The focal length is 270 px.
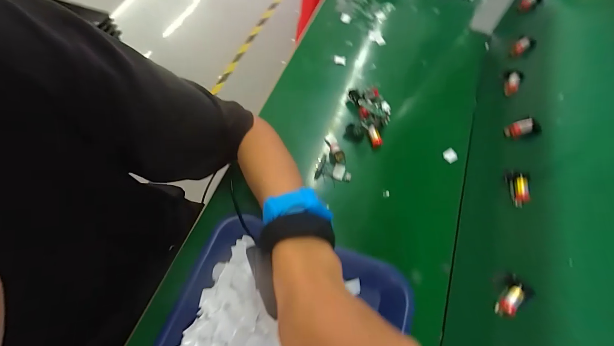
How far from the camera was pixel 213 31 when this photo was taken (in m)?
1.46

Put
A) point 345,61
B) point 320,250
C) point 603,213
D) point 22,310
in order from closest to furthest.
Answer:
point 320,250 < point 22,310 < point 345,61 < point 603,213

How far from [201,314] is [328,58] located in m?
0.45

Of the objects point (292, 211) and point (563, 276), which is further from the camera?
point (563, 276)

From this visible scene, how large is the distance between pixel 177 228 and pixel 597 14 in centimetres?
230.6

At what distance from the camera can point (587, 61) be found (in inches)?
65.82

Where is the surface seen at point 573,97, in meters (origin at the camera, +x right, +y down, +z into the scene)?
(1.966, -0.552, 2.021)

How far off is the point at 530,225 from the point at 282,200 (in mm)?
1226

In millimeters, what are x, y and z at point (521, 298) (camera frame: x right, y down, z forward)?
(265, 154, 338)

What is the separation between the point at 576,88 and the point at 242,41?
214.1 cm

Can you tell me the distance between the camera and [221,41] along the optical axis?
59.01 inches

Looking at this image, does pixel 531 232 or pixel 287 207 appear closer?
pixel 287 207

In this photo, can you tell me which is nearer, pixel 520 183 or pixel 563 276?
pixel 520 183

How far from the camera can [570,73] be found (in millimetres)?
1756

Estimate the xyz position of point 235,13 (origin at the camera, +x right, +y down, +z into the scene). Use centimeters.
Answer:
(-37.0, -82.4, 141.7)

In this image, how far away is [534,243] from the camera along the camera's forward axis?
3.410 ft

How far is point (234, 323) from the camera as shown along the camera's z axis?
311 mm

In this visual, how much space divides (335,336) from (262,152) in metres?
0.22

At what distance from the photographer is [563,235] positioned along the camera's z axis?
1.00 m

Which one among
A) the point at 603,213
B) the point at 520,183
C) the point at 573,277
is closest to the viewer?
the point at 520,183

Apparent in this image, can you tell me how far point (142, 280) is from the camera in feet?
1.32

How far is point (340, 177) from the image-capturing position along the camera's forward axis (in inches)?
16.01

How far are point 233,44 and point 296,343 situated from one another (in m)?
1.62
